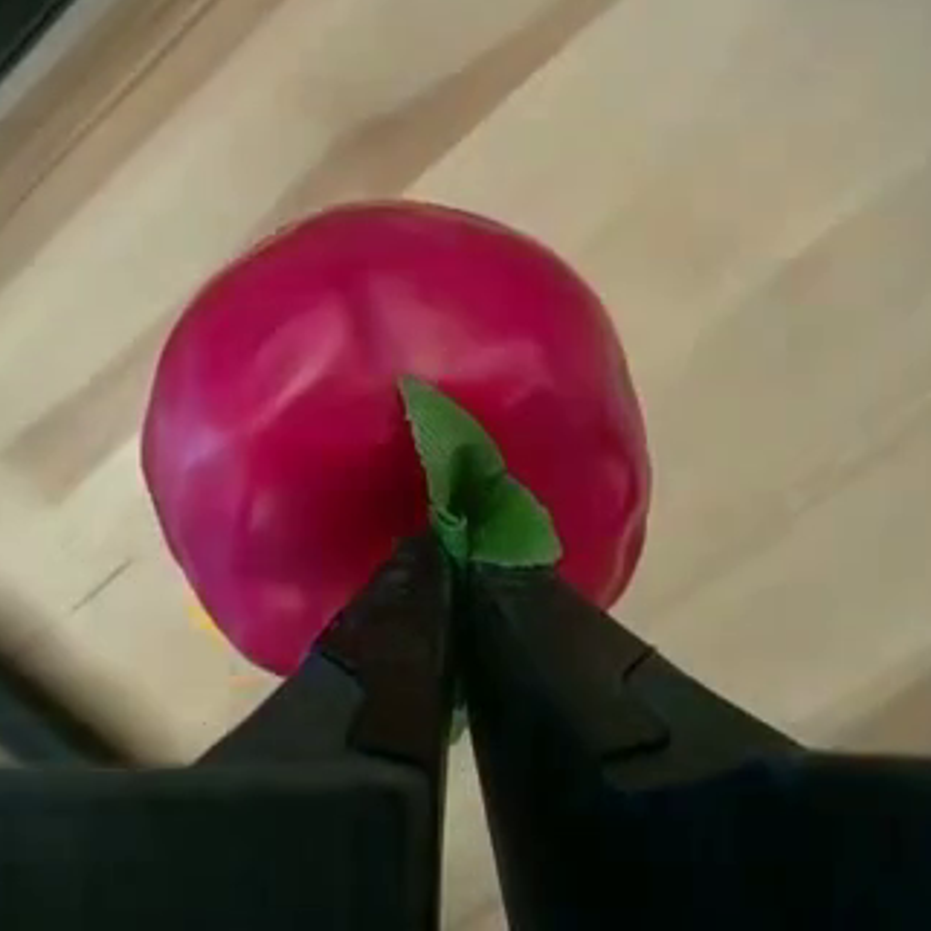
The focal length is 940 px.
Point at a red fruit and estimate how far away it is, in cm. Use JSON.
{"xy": [398, 291], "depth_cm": 10.7}
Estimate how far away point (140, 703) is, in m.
0.323
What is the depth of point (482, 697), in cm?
8.5
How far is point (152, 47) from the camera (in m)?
0.250
